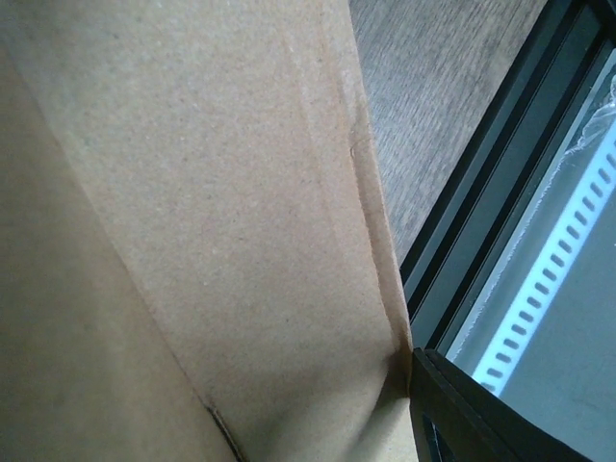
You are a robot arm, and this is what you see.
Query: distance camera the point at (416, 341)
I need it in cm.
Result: Measured from the camera, the point at (416, 341) is 22.4 cm away.
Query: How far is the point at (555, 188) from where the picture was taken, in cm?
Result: The camera's distance to the point at (555, 188) comes out to 23.8 cm.
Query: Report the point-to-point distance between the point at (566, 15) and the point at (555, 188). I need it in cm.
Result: From the point at (566, 15) to the point at (555, 188) it is 9.8 cm.
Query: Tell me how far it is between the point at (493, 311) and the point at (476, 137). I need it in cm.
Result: The distance of the point at (493, 311) from the point at (476, 137) is about 11.3 cm.
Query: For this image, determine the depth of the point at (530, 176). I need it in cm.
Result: The camera's distance to the point at (530, 176) comes out to 22.9 cm.
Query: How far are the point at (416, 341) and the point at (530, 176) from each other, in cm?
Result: Straight-line distance, the point at (416, 341) to the point at (530, 176): 12.2 cm.
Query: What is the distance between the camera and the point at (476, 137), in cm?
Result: The point at (476, 137) appears at a camera distance of 20.7 cm.
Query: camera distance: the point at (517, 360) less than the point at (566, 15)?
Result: No.
